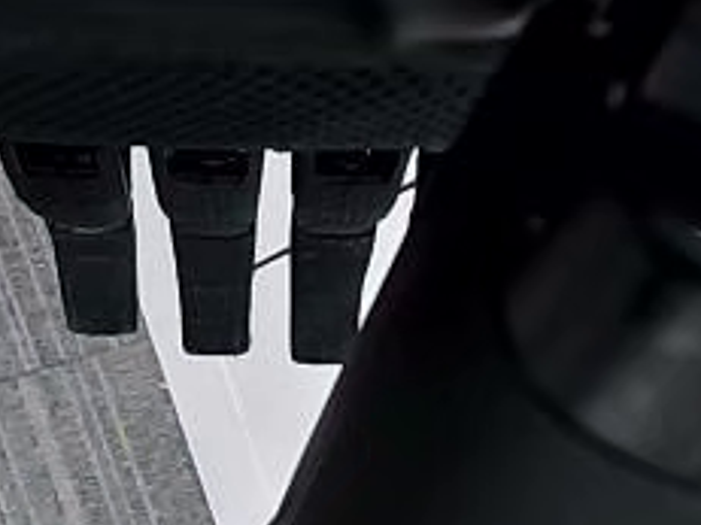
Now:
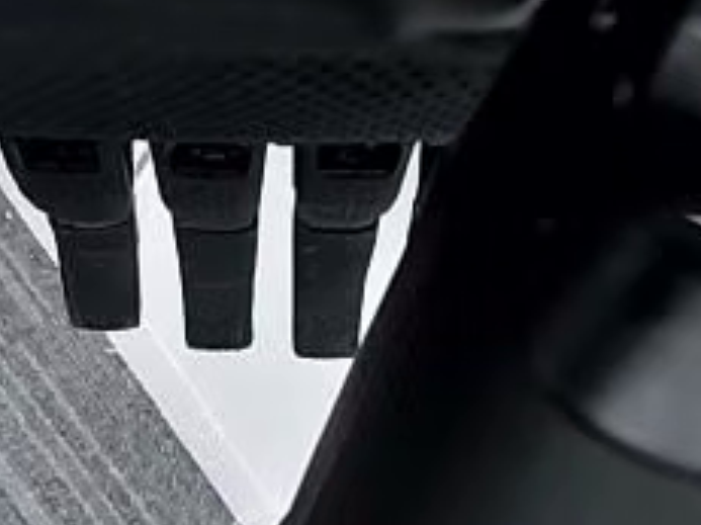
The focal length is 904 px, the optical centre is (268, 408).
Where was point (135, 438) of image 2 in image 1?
[162, 462]
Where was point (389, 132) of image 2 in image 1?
on the gripper
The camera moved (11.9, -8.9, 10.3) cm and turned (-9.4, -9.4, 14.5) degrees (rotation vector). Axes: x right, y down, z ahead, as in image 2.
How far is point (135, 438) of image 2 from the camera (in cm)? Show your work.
Match in image 1: (162, 462)
Lens distortion: small
Corrected for the turn = (162, 462) rotated by (9.4, 9.4, -14.5) degrees = (308, 321)
Parallax in x = 308 - 135 = 173 px
Pixels from centre = 308 - 268 = 40 px
Depth = (focal length * move right - pixels from centre * move ahead) / parallax = (904 * 11.9 - 40 * 10.3) / 173 = (10757.6 - 412) / 173 = 10345.6 / 173 = 59.8 cm
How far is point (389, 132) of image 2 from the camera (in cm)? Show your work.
Match in image 1: it moves with the camera, so can't triangulate
Estimated depth ≈ 8.4 cm
